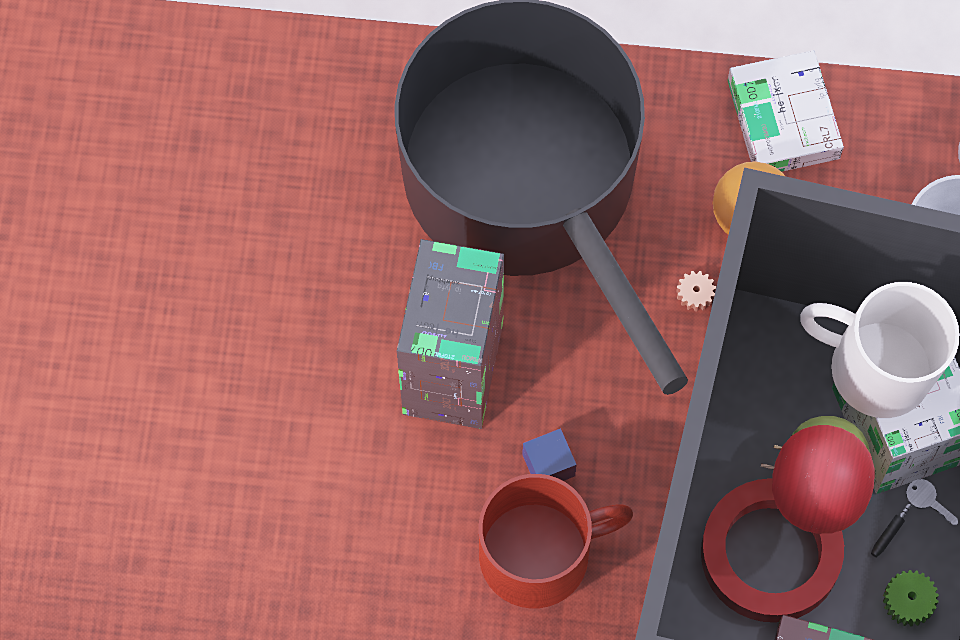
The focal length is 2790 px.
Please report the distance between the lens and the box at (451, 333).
2.11 meters or so.
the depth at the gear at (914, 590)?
2.19 meters.
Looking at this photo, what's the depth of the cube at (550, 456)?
About 2.21 meters from the camera.
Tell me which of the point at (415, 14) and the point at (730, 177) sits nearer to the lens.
The point at (730, 177) sits closer.
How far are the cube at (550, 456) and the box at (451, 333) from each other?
Roughly 0.16 meters.
